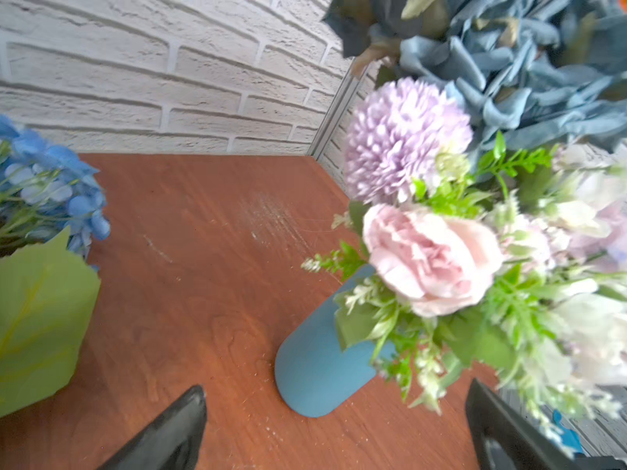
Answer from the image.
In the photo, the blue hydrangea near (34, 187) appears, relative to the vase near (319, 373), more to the left.
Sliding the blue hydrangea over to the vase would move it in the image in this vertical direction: down.
